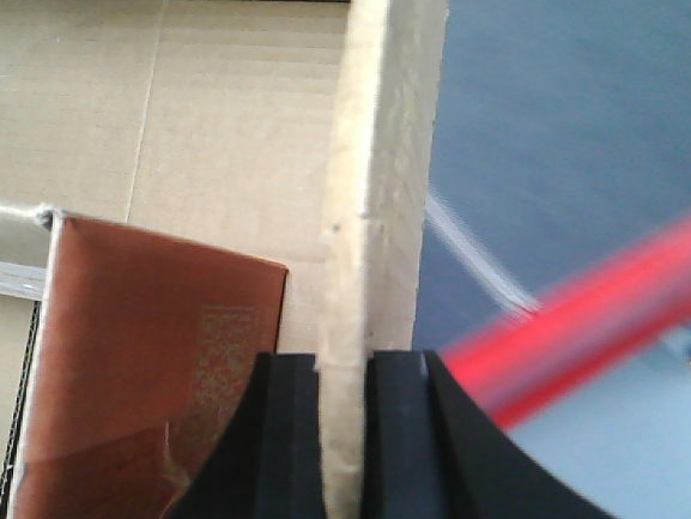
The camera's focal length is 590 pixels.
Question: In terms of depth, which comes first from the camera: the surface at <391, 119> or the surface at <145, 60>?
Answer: The surface at <391, 119>

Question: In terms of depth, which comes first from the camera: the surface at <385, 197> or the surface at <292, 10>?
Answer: The surface at <385, 197>

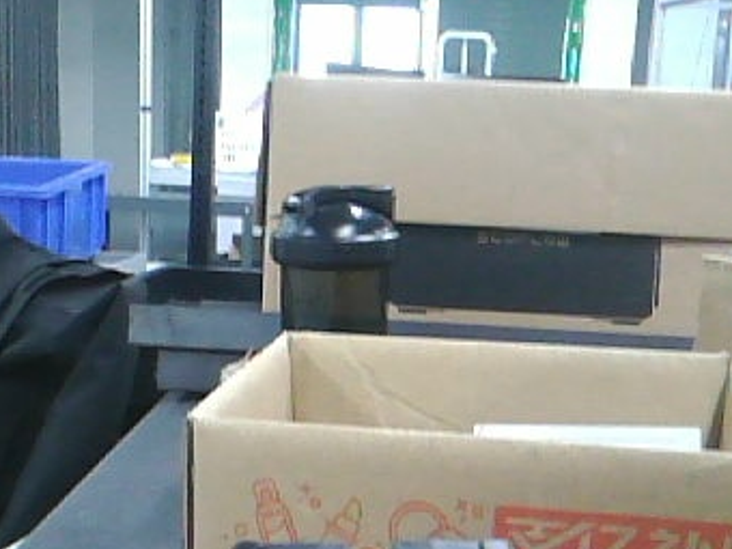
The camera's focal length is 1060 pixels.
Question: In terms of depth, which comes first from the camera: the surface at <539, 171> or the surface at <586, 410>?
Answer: The surface at <586, 410>

